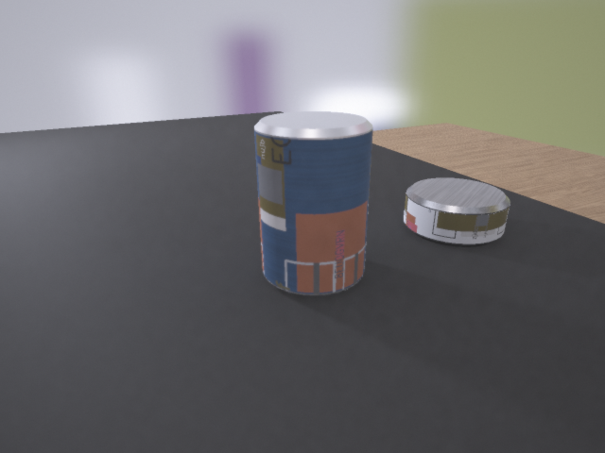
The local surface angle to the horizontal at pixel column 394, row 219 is 0 deg.
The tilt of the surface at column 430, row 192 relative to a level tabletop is 0 deg.
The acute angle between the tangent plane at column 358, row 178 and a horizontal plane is 90 deg.
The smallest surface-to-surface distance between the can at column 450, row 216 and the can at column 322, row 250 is 68mm.
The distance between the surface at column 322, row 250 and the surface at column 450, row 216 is 127mm.
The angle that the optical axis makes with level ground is 24 deg.
